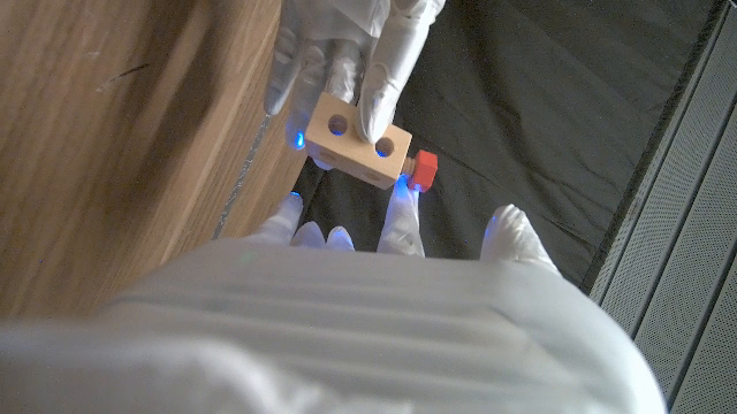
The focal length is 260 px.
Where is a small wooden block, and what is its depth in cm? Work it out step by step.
Location: (343, 151)
Edges: (311, 121), (402, 163)
Apparent size = sqrt((402 - 311)**2 + (163 - 121)**2) = 100 px
Physical size ~ 6.0 cm
Depth = focal length * physical size / apparent size = 260 * 6.0 / 100 = 15.6 cm
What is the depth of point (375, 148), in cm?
16.7
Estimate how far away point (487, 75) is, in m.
0.673
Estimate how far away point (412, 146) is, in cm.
66.3
